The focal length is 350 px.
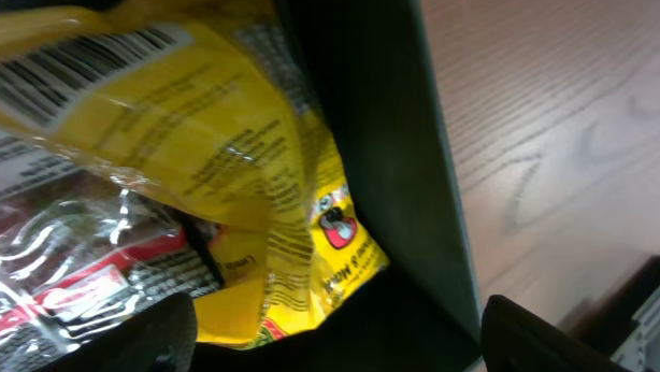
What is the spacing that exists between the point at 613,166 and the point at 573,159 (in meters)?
0.065

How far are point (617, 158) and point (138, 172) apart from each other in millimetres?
369

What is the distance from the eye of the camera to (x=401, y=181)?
0.417ft

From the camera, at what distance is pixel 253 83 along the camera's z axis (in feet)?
0.319

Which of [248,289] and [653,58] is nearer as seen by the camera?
[248,289]

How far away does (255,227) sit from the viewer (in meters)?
0.110

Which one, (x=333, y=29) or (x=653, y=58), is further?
(x=653, y=58)

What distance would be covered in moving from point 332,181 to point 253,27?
2.20 inches

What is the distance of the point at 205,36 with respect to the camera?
95mm

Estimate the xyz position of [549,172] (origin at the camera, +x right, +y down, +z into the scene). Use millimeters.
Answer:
(165, -10, 258)

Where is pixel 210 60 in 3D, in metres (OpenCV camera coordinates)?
(-0.032, -0.034, 0.094)

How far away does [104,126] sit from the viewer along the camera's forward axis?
0.277 ft

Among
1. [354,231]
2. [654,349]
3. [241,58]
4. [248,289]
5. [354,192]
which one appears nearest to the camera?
[241,58]

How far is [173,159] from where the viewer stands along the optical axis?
92mm

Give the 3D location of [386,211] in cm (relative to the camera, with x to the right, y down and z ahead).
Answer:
(2.4, 1.1, 14.8)

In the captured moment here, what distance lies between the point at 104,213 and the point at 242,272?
0.051m

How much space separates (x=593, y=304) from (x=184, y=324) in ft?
1.276

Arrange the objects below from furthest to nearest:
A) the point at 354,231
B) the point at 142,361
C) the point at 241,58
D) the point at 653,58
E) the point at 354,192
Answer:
the point at 653,58, the point at 354,192, the point at 354,231, the point at 241,58, the point at 142,361

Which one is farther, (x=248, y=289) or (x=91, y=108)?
(x=248, y=289)

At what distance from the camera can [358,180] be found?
6.19 inches

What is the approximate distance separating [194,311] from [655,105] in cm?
41.3

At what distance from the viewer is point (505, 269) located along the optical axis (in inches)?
10.05

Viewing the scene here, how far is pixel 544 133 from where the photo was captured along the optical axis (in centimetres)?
24.6
